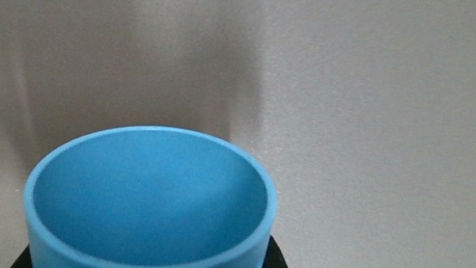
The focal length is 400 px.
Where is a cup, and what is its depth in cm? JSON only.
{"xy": [150, 218], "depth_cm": 16.1}
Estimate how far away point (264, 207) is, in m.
0.121
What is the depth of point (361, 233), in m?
0.209
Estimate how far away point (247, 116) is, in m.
0.187
